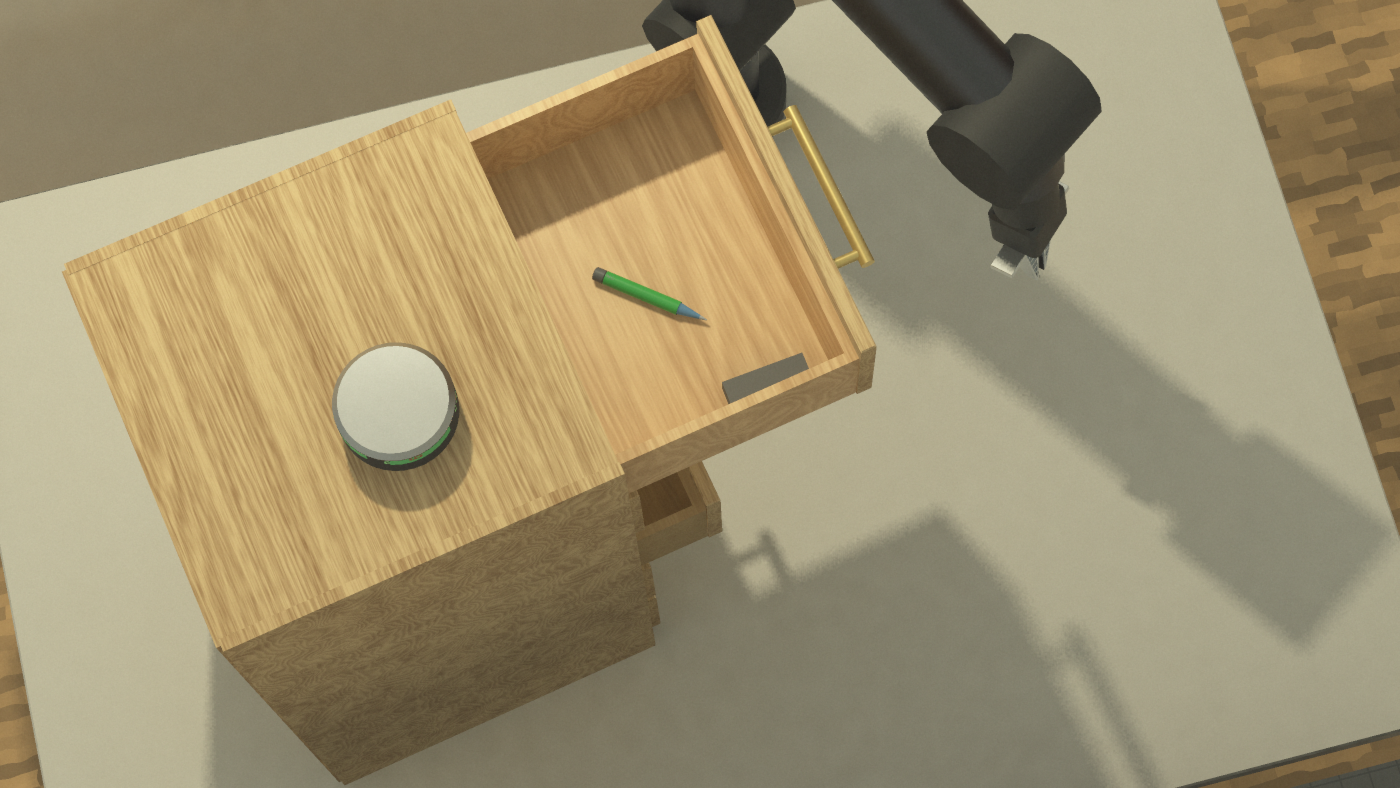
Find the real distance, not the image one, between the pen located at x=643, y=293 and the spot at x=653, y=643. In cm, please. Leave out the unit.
49
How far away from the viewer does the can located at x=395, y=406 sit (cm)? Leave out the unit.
192
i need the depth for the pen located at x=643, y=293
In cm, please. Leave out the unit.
208
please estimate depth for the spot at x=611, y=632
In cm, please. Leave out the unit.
237
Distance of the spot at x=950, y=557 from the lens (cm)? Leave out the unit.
251
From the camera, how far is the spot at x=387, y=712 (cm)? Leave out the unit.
228
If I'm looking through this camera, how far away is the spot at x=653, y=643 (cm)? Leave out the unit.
248
